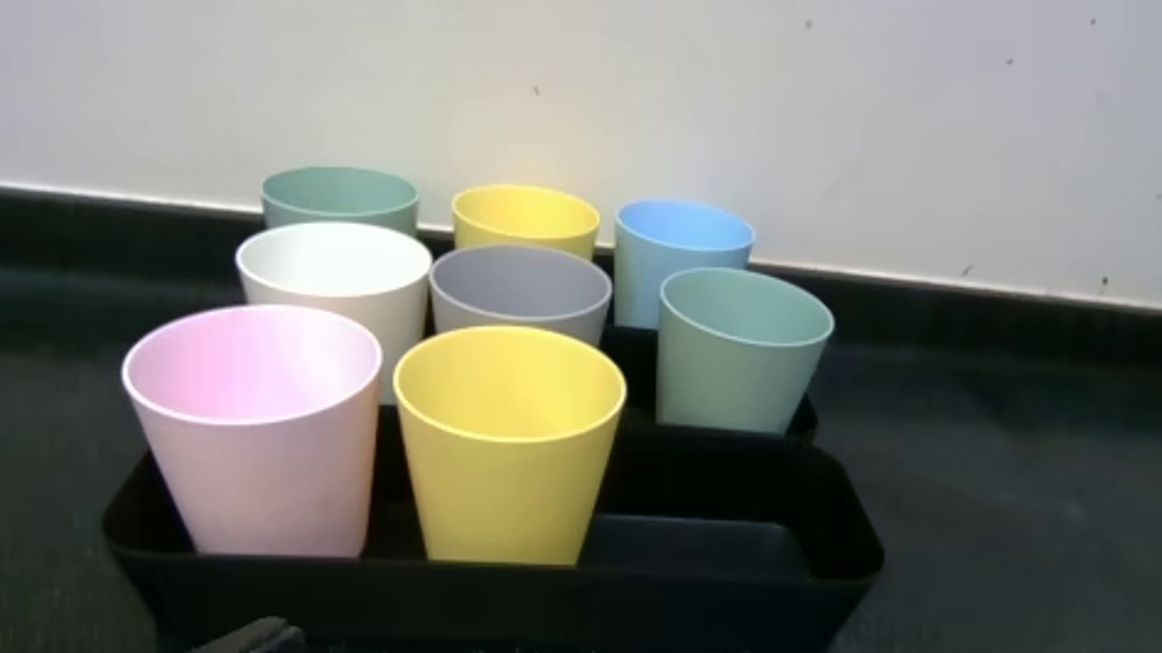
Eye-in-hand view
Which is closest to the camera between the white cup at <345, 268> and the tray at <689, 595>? tray
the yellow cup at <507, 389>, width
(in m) 0.066
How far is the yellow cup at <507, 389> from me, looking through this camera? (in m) 0.304
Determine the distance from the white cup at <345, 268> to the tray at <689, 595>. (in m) 0.220
